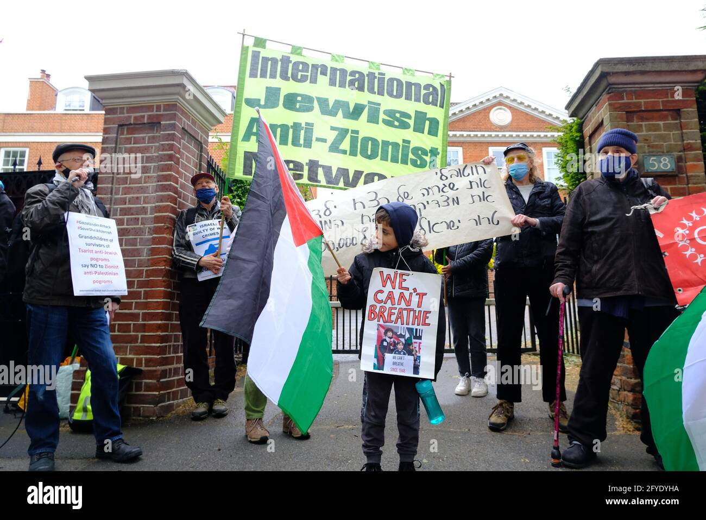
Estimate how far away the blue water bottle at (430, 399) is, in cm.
265.4
